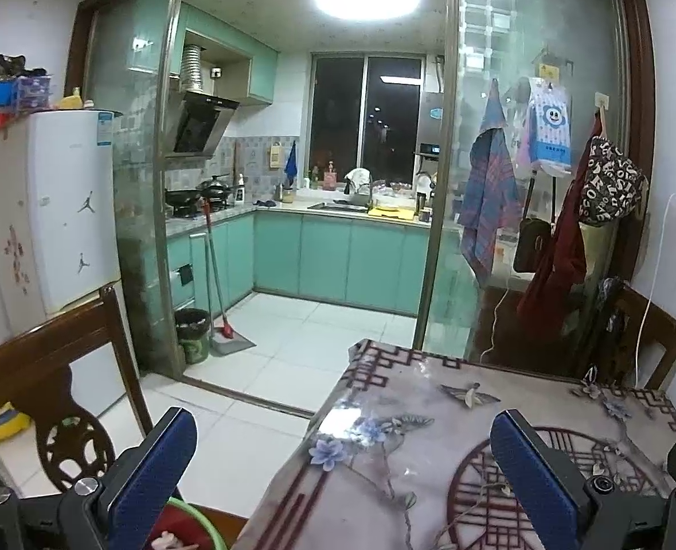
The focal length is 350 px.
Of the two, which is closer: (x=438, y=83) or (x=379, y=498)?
(x=379, y=498)

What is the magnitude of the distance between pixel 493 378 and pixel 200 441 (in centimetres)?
128.0

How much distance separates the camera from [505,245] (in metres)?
1.127

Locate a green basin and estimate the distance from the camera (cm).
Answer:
[209,530], 39.9 cm

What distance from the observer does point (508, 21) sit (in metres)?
0.920

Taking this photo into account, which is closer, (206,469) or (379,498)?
(379,498)

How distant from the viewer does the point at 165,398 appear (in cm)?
160.8

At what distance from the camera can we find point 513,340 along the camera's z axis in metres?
1.191

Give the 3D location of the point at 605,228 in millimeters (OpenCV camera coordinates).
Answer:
(983, -196, 1017)

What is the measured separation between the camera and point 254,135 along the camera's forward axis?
3.264m

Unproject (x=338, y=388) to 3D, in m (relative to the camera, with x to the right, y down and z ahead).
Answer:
(0.000, 0.222, 0.667)

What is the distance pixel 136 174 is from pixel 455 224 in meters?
1.487

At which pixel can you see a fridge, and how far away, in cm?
(60, 215), 111.5 cm

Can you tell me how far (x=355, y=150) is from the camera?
10.355 feet

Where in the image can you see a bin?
(193, 334)

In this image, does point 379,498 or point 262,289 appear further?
point 262,289

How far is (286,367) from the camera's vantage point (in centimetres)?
201.4

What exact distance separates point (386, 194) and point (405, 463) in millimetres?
2768

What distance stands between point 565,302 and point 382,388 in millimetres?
840

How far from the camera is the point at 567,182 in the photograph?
3.280 ft
